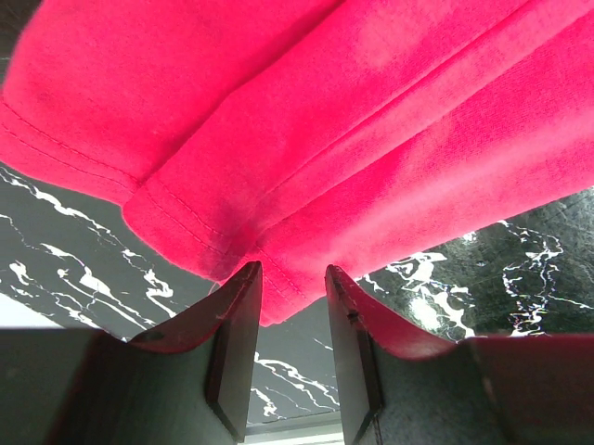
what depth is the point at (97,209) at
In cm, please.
17
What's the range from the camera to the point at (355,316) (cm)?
9
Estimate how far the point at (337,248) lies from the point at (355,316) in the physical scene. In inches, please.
2
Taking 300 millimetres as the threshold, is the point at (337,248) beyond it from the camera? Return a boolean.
false
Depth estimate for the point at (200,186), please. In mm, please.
125
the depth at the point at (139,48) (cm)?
10
